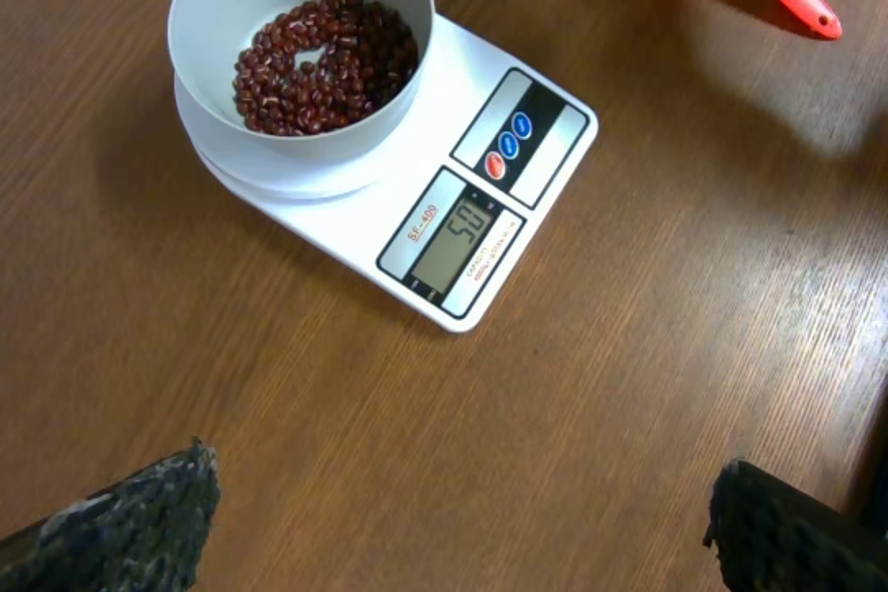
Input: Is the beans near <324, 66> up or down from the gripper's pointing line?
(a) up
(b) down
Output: a
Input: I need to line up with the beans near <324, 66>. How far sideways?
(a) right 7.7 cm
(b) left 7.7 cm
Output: b
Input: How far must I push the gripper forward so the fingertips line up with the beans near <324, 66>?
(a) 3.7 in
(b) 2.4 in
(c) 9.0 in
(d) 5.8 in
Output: c
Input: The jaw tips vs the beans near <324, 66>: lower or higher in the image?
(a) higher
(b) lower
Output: b
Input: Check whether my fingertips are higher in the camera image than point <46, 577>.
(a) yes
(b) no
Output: a
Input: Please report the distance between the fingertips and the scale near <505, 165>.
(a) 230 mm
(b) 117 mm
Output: a
